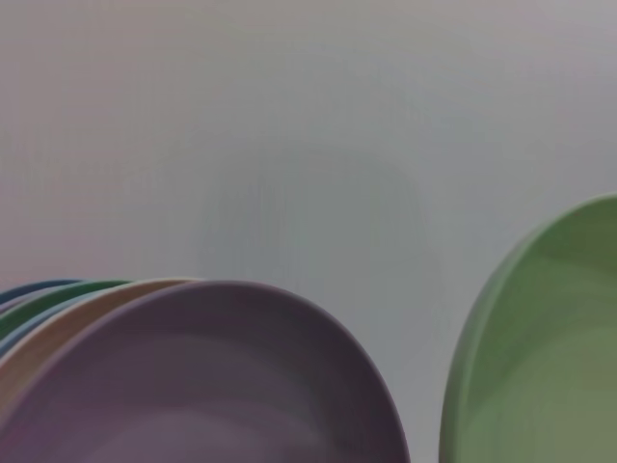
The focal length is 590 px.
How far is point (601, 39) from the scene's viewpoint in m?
0.55

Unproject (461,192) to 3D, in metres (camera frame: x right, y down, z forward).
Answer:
(0.134, -0.035, 0.496)

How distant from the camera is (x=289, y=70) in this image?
1.508ft

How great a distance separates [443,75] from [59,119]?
305 millimetres

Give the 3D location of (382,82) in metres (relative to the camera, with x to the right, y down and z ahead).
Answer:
(0.065, -0.124, 0.481)

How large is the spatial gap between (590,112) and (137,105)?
1.302 ft

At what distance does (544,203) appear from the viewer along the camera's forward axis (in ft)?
1.70

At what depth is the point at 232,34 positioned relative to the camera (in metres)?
0.45

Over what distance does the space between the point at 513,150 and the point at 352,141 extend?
149 millimetres

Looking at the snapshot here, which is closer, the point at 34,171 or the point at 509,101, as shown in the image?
the point at 34,171

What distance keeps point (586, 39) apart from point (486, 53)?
0.11 meters

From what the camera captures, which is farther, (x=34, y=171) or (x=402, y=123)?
(x=402, y=123)

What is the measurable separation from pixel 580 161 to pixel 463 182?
122mm

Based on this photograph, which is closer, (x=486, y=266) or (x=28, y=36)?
(x=28, y=36)

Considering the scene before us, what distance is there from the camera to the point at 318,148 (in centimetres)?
46.3

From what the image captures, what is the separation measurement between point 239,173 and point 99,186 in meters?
0.10

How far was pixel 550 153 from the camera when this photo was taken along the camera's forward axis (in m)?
0.52

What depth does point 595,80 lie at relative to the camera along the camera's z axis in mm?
541

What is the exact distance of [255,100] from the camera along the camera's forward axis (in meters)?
0.45

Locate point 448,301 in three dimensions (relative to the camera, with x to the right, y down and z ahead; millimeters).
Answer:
(120, 55, 484)

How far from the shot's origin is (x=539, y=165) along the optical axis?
51.9 cm
